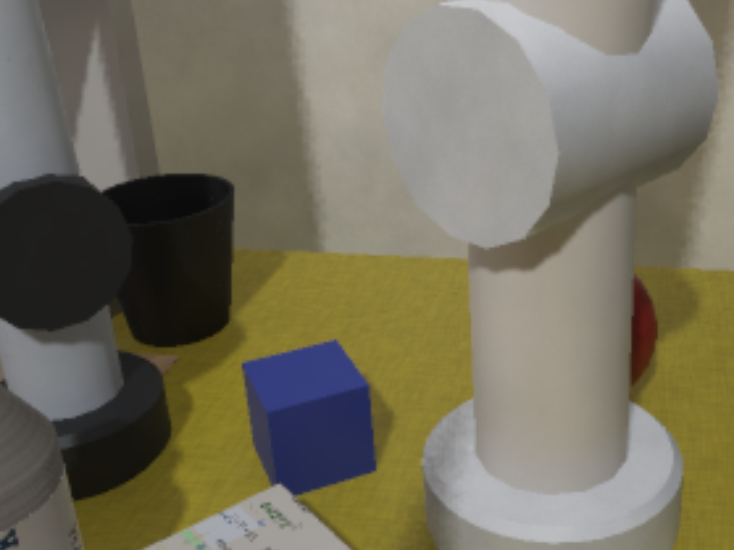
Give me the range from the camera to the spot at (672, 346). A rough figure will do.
530 mm
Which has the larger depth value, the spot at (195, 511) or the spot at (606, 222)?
the spot at (195, 511)
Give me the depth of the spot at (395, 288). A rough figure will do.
625 mm
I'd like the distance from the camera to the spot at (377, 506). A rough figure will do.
429 mm
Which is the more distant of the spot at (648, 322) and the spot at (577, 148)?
the spot at (648, 322)
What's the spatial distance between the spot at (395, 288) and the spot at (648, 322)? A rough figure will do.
206 mm
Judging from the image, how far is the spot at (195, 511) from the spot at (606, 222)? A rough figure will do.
229 mm
